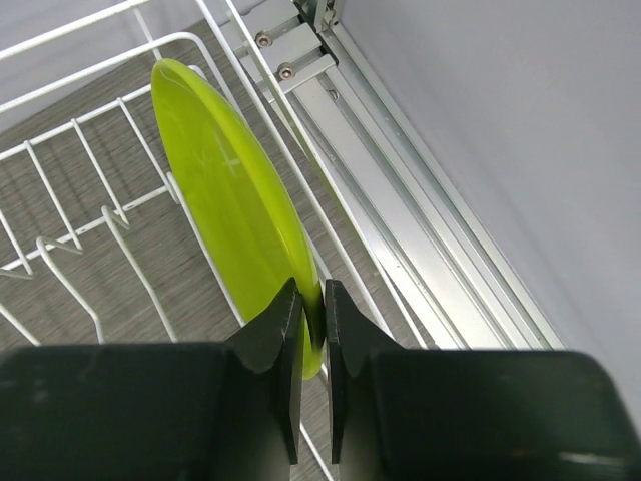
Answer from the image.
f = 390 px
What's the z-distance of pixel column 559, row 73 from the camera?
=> 19.1 centimeters
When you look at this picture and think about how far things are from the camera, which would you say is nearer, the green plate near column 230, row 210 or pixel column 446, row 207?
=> the green plate near column 230, row 210
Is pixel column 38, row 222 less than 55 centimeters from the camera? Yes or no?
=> yes
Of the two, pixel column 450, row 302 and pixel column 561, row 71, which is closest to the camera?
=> pixel column 561, row 71
